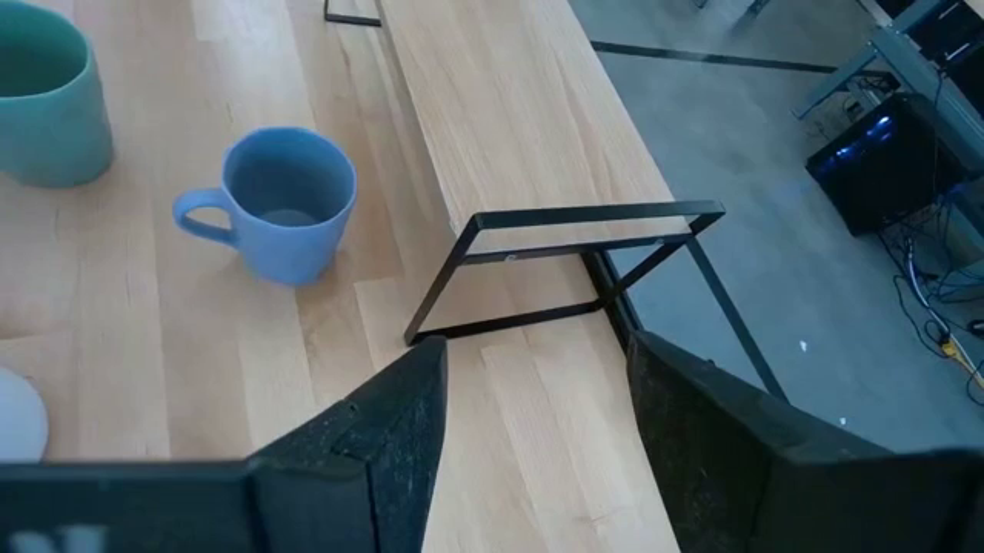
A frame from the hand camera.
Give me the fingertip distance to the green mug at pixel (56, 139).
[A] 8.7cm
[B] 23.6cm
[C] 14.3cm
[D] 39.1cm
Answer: [D] 39.1cm
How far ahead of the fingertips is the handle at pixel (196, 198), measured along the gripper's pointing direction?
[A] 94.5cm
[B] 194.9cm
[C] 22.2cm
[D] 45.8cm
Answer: [C] 22.2cm
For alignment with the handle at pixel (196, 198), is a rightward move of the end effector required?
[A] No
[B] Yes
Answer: [A] No
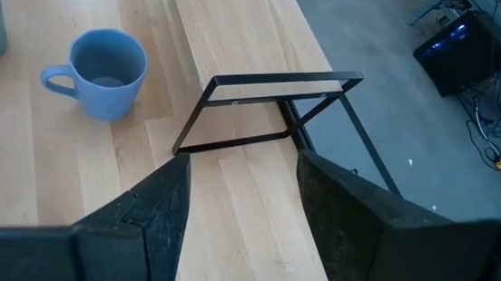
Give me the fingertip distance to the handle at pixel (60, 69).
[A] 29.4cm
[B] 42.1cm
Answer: [A] 29.4cm
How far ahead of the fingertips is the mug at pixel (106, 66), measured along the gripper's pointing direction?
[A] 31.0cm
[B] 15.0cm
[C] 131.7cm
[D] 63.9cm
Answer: [A] 31.0cm
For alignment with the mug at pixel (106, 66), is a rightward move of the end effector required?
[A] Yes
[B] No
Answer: [B] No
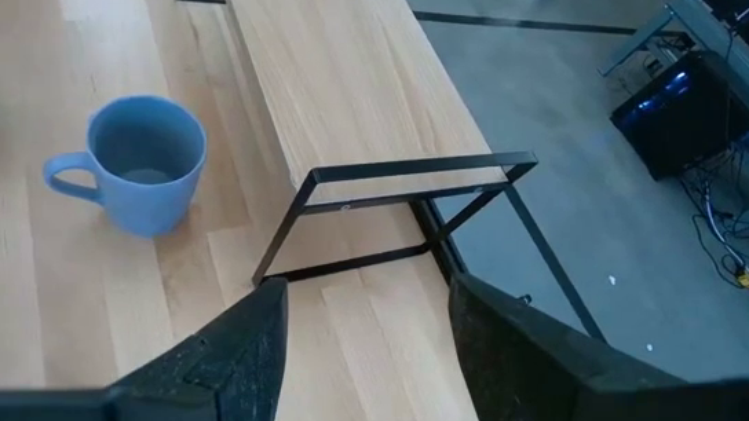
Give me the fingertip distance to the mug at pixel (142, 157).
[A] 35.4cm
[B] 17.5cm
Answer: [A] 35.4cm
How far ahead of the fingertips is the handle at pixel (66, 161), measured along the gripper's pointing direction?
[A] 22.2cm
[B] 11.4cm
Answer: [A] 22.2cm
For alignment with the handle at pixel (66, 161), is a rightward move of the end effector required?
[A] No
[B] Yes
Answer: [A] No
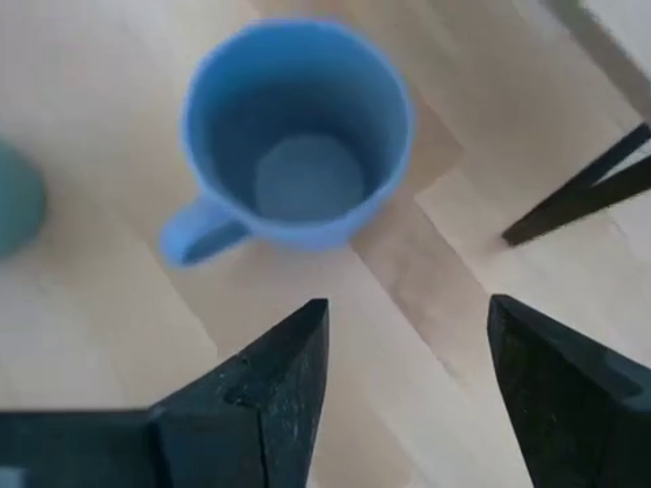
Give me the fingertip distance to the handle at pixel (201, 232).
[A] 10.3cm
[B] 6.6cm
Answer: [A] 10.3cm
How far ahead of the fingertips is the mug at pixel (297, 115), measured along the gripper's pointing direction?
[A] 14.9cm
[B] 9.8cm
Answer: [A] 14.9cm
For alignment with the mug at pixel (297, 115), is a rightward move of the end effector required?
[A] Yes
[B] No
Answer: [B] No
